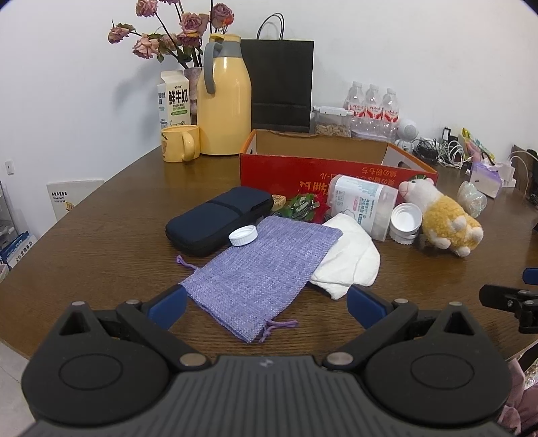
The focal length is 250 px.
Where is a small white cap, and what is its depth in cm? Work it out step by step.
Pixel: (243, 235)
Endpoints: (230, 240), (257, 231)
Size in the image = √((257 − 230)² + (240 − 231)²) = 28 px
Actual size ≈ 2.9 cm
Distance from the camera = focal length × actual size ÷ size in the image = 250 × 2.9 ÷ 28 = 25.9 cm
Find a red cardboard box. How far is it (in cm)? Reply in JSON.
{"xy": [279, 163], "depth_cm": 34.7}
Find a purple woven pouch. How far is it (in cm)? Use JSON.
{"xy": [247, 284], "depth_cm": 21.3}
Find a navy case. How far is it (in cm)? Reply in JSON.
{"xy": [202, 229], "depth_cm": 25.6}
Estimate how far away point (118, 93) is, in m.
0.721
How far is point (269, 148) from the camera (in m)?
0.556
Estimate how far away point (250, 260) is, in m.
0.236
